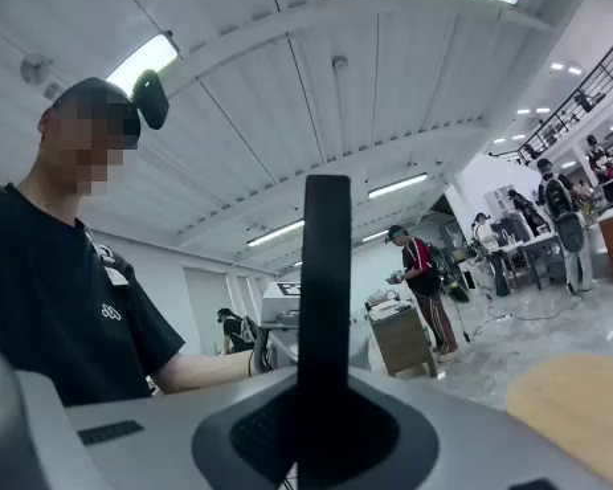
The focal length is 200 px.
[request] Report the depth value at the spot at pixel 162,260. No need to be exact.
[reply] Its depth is about 2.8 meters.
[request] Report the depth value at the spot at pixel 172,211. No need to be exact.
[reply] Its depth is about 2.5 meters.
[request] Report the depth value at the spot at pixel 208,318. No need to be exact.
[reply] Its depth is about 3.3 meters.
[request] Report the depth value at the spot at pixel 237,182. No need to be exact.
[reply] Its depth is about 2.5 meters.
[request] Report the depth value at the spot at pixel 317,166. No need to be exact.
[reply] Its depth is about 2.7 meters.
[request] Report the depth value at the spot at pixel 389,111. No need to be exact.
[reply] Its depth is about 2.1 meters.
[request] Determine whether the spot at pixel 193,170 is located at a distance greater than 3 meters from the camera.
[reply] Nope.
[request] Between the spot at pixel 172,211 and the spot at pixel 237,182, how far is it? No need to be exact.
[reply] About 1.0 meters, straight-line.
